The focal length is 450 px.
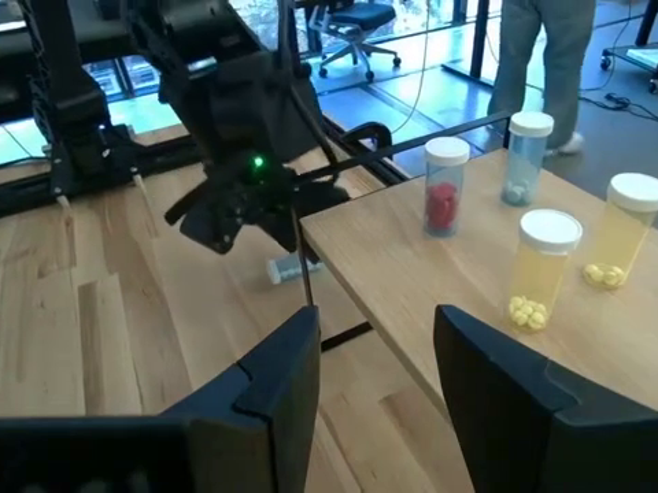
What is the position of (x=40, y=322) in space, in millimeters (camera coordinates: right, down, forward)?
(-303, 80, 473)

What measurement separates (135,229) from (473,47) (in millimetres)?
3236

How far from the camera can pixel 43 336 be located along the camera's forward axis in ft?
1.503

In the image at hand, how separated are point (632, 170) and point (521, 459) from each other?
2568mm

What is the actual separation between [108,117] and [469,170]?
1.774 feet

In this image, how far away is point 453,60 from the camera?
352.8cm

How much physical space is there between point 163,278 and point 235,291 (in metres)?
0.091

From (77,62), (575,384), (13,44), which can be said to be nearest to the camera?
(575,384)

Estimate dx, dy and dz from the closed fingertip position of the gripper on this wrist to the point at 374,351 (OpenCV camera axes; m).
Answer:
(0.029, 0.078, 0.302)

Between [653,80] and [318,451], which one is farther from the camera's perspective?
[653,80]

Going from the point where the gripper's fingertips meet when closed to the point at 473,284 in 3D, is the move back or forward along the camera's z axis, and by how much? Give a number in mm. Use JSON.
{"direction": "forward", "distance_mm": 151}

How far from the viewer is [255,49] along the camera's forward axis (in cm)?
34.8

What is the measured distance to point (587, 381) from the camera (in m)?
0.066

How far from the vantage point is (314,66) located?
350.4 centimetres

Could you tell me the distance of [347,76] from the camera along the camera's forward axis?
3.473m

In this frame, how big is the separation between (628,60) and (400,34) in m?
1.712

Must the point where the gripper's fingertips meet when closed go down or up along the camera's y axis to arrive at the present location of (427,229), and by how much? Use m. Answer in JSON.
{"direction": "up", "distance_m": 0.030}

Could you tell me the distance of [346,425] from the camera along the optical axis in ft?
1.168

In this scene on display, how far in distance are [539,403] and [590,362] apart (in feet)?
0.614

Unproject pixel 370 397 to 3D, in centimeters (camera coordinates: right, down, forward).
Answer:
(3.5, 12.8, 37.3)

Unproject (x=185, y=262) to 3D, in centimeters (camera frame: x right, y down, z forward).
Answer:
(-17.0, 1.9, 53.3)

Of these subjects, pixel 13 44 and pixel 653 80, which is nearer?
pixel 13 44

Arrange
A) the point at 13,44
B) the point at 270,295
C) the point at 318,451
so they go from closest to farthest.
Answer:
the point at 318,451 < the point at 270,295 < the point at 13,44

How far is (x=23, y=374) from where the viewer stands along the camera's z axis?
42.1 centimetres

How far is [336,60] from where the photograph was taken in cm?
363.6

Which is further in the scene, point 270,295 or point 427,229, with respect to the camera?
point 270,295

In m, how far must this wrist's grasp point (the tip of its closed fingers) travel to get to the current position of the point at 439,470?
0.267
